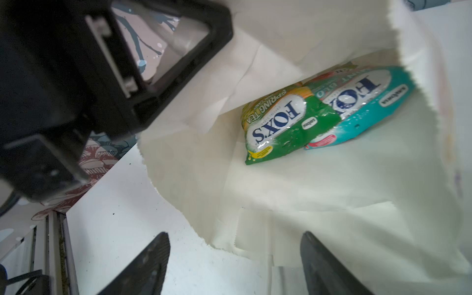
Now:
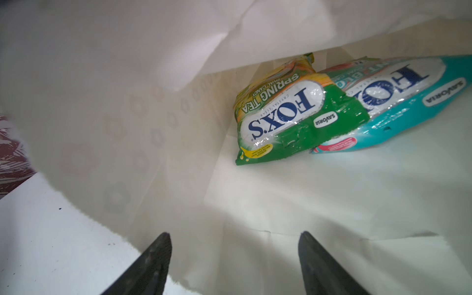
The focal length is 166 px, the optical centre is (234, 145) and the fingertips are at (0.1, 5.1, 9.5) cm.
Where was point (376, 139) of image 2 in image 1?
[350, 134]
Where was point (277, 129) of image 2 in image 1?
[275, 134]
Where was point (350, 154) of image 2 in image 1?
[334, 149]
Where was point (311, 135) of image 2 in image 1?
[301, 135]
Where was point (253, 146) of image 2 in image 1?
[257, 149]
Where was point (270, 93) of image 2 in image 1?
[266, 107]
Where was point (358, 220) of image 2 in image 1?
[338, 196]
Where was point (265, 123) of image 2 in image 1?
[265, 129]
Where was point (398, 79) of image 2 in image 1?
[360, 88]
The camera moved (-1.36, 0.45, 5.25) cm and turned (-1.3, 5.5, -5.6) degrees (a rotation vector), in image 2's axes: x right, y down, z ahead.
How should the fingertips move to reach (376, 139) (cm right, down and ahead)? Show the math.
In image 1: (350, 134)
Lens distortion: small
Corrected for the turn = (350, 134) rotated by (1.3, -5.5, 5.6) degrees = (328, 141)
Disparity in x = 328 - 376 = -48 px
Pixels from centre = 328 - 234 = 94 px
Depth = (focal length * move right - pixels from centre * move ahead) / disparity = (166 * (-1.36) - 94 * 5.25) / (-48) = (-225.76 - 493.5) / (-48) = -719.26 / (-48) = 15.0 cm
Right of the camera = (x - centre x) * depth / focal length = (376 - 234) * 15.0 / 166 = 12.8 cm
Down from the camera = (y - centre y) * depth / focal length = (139 - 145) * 15.0 / 166 = -0.5 cm
Offset = (right, down, depth) - fingertips = (12.8, -0.5, 15.0) - (0.1, 5.1, 9.5) = (12.7, -5.6, 5.5) cm
If I closed now, would that point be between the fingertips? no
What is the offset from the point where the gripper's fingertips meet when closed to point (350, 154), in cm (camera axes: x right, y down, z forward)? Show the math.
In image 1: (334, 149)
Lens distortion: small
Corrected for the turn = (334, 149) rotated by (1.3, -5.5, 5.6) degrees = (313, 154)
Disparity in x = 313 - 350 = -37 px
Pixels from centre = 313 - 234 = 79 px
Depth = (focal length * move right - pixels from centre * move ahead) / disparity = (166 * (-1.36) - 79 * 5.25) / (-37) = (-225.76 - 414.75) / (-37) = -640.51 / (-37) = 17.3 cm
Right of the camera = (x - centre x) * depth / focal length = (350 - 234) * 17.3 / 166 = 12.1 cm
Down from the camera = (y - centre y) * depth / focal length = (154 - 145) * 17.3 / 166 = 0.9 cm
Offset = (right, down, depth) - fingertips = (12.1, 0.9, 17.3) - (0.1, 5.1, 9.5) = (12.0, -4.2, 7.8) cm
If I closed now, would that point be between the fingertips? no
